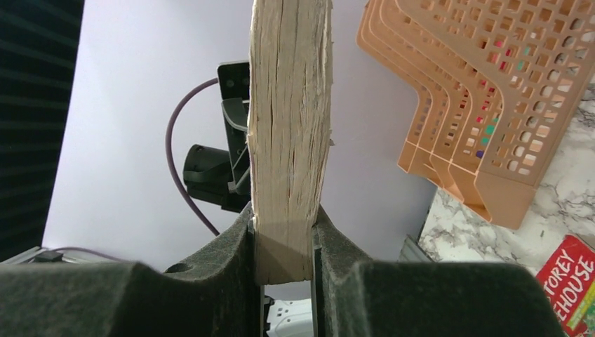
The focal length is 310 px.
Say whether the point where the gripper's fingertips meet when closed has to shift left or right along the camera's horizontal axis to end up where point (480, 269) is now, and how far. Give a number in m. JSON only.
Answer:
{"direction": "right", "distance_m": 0.026}

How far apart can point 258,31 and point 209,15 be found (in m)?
0.711

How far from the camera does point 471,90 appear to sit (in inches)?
18.42

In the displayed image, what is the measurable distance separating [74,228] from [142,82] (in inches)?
16.69

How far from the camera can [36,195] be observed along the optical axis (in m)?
2.731

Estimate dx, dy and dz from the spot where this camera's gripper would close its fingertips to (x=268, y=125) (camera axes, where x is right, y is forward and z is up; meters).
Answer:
(-0.005, -0.047, 0.034)

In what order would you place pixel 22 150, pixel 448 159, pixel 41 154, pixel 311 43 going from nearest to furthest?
1. pixel 311 43
2. pixel 448 159
3. pixel 22 150
4. pixel 41 154

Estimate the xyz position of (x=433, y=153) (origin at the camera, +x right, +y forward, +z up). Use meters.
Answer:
(0.250, 0.566, 0.032)

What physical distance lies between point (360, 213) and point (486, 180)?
381 mm

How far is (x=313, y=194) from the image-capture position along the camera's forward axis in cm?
10.7

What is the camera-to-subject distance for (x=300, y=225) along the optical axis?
10.8 centimetres

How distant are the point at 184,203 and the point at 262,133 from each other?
0.732 m

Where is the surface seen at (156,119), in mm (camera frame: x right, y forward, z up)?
(-348, 741, 125)

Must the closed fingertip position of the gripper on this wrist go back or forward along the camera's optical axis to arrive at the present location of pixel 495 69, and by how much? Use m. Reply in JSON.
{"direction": "forward", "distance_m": 0.236}

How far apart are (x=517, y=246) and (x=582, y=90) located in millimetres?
220

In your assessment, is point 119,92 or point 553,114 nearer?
point 553,114

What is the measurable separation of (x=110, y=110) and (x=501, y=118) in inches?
31.86

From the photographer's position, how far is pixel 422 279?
0.108 feet

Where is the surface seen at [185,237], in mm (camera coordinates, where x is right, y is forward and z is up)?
(-295, 787, -174)

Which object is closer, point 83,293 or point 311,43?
point 83,293

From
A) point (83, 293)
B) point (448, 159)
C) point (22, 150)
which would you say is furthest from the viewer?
point (22, 150)

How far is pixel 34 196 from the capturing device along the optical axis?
2710mm

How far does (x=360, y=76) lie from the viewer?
0.718m

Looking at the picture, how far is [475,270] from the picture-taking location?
0.113ft

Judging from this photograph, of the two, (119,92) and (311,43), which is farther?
(119,92)

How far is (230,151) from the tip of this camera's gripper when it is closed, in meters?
0.173

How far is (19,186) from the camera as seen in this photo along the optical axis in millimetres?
2569
